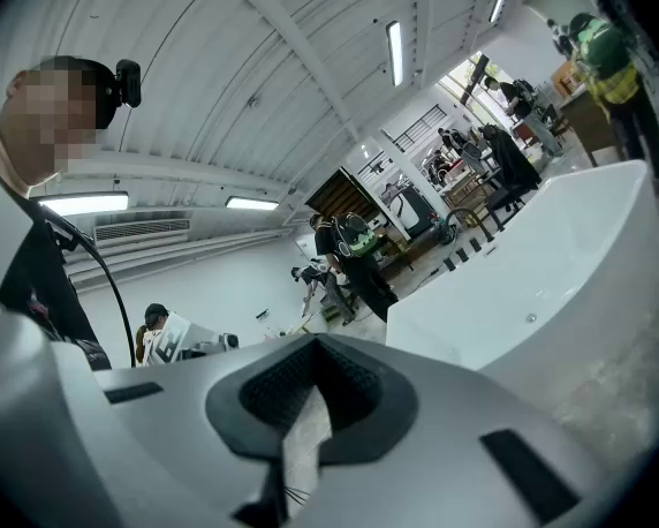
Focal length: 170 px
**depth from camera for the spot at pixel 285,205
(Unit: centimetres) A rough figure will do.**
approx. 377 centimetres

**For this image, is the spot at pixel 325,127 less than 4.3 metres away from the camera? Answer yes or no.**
yes

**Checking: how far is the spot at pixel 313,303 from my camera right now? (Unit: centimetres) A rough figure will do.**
approx. 402 centimetres

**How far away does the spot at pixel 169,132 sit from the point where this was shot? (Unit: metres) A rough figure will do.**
approx. 0.91 metres

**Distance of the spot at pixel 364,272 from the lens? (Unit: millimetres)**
approx. 1771 millimetres

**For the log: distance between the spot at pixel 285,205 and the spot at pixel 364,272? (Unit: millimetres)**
approx. 2818 millimetres

